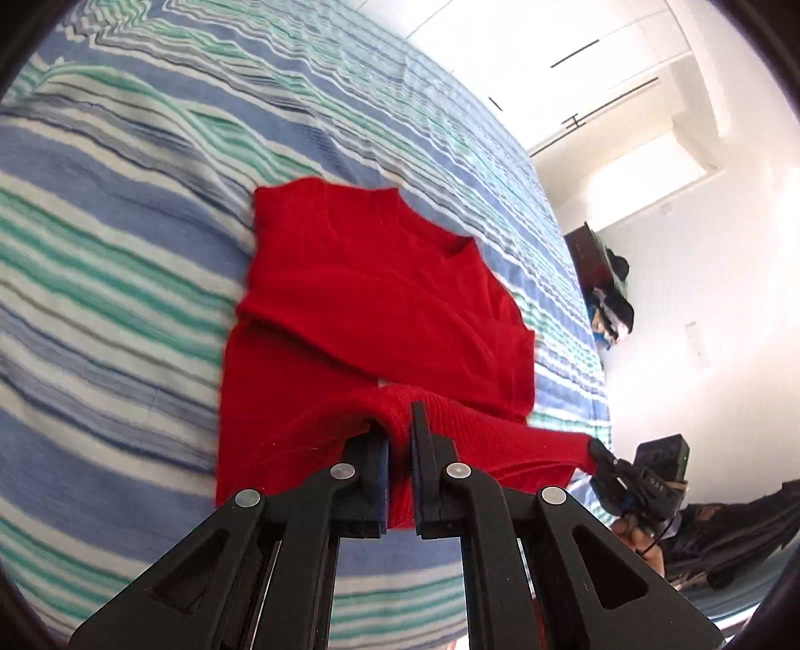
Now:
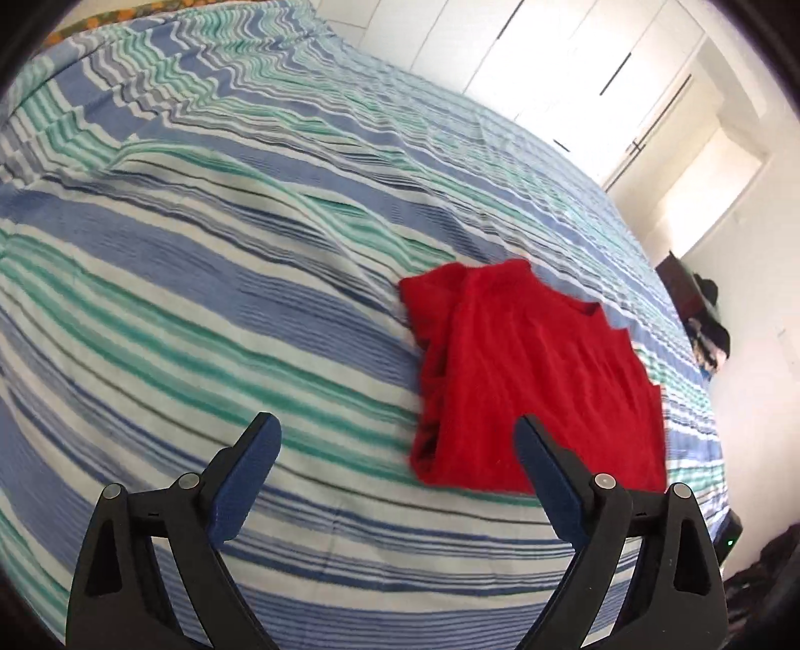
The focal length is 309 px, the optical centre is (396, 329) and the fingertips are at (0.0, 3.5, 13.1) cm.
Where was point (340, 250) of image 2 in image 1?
[204, 159]
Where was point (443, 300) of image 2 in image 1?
[289, 209]
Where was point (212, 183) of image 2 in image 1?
[112, 100]
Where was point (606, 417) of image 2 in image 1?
[454, 345]
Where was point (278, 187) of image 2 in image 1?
[167, 103]
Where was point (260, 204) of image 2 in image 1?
[147, 118]
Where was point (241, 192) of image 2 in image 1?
[134, 108]
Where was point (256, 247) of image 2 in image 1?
[134, 157]
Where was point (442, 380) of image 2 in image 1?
[267, 277]
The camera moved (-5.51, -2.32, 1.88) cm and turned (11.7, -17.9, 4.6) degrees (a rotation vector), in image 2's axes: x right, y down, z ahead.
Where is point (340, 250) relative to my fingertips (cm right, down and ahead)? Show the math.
In image 1: (204, 159)
Lens distortion: too large to triangulate
Depth ≈ 24.3 cm
Right of the camera ≈ -4.6 cm
Down from the camera ≈ -6.5 cm
Offset = (right, down, depth) - fingertips = (-4.6, -6.5, 24.3) - (0.0, 3.5, 13.1) = (-4.6, -10.0, 11.2) cm
Between the fingers? no
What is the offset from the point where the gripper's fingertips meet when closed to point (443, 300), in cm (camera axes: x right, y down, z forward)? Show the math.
In image 1: (289, 209)
Lens distortion: too large to triangulate
Depth ≈ 24.9 cm
Right of the camera = (x - centre x) · depth / focal length = (443 - 396) · 24.9 / 309 = 3.8 cm
Down from the camera = (y - centre y) · depth / focal length = (300 - 329) · 24.9 / 309 = -2.3 cm
Offset = (right, down, depth) - fingertips = (3.8, -2.3, 24.9) - (0.0, 3.5, 13.1) = (3.8, -5.8, 11.8) cm
Between the fingers? no
